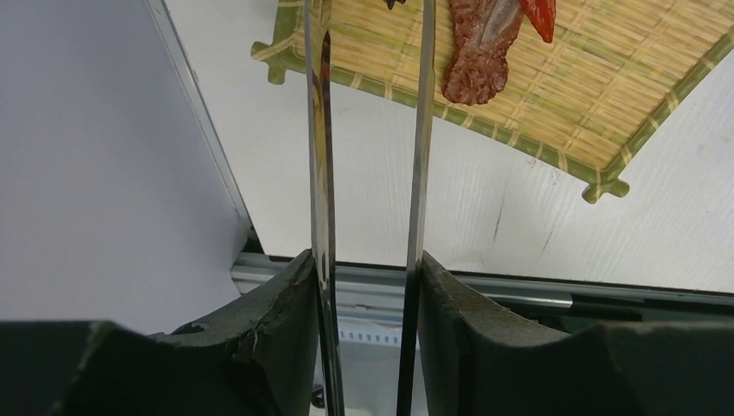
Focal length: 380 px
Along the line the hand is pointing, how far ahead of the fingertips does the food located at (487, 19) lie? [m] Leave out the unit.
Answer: 0.100
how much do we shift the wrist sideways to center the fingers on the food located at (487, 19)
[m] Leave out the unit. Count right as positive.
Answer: 0.055
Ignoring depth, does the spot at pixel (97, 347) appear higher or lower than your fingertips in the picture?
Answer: lower
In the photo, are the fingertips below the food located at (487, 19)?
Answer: yes
